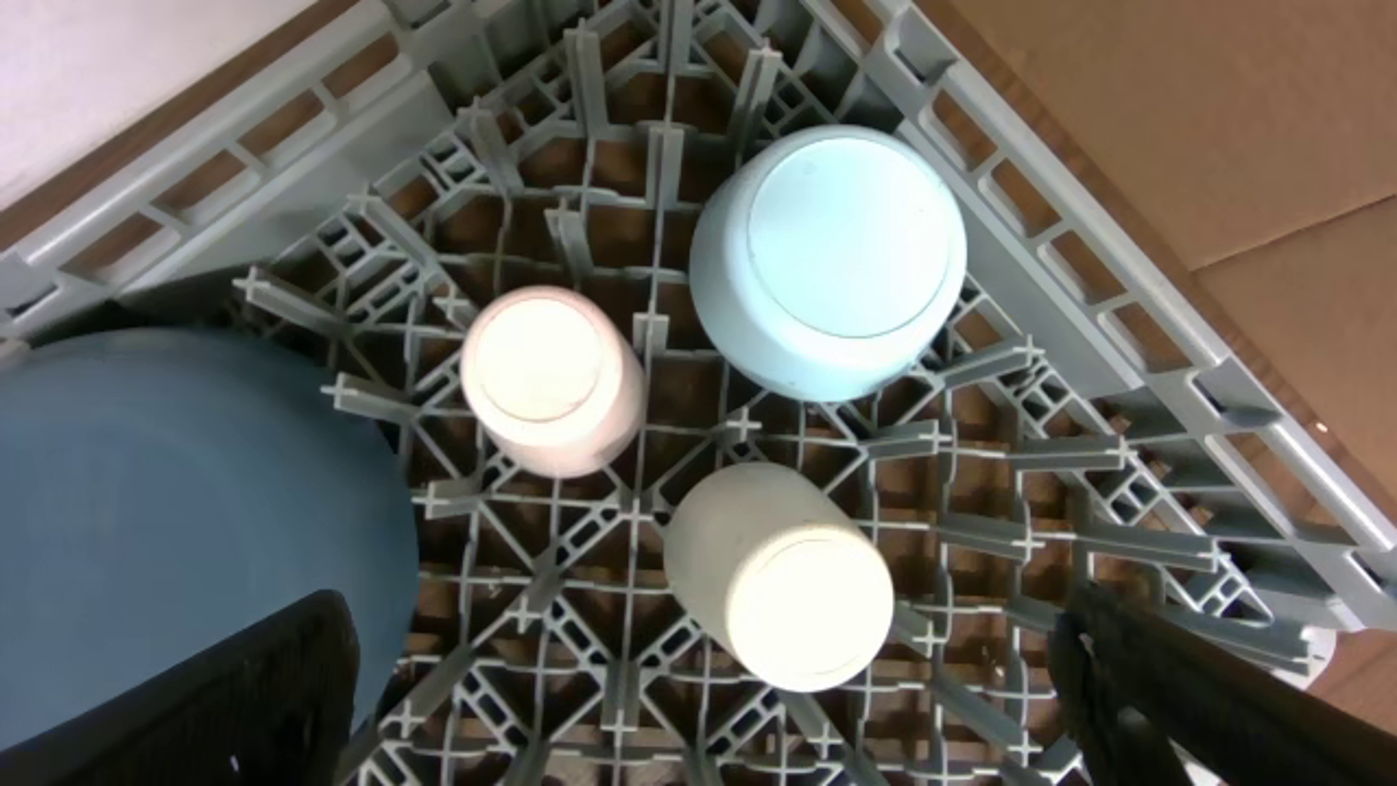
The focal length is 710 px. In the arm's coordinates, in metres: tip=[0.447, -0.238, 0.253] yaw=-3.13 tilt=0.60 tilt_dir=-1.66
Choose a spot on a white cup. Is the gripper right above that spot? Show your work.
White cup: pixel (773, 566)
Spot straight below the gripper: (661, 553)
Gap right in the picture ≈ 0.034 m
Gap up in the picture ≈ 0.001 m
Picture right, in the arm's axes = (cos(yaw), sin(yaw)) = (cos(-3.13), sin(-3.13)) = (-1.000, -0.012)
Picture up, in the arm's axes = (-sin(yaw), cos(yaw)) = (0.012, -1.000)
Move = gap right * picture right + gap up * picture up = 0.034 * (-1.000, -0.012) + 0.001 * (0.012, -1.000) = (-0.034, -0.001) m
Goal = tip + move = (0.447, -0.238) + (-0.034, -0.001) = (0.413, -0.239) m
Distance to move = sqrt((-0.034)^2 + (-0.001)^2) = 0.034 m
Lined up (within 0.02 m)? 0.034 >= 0.02, so no
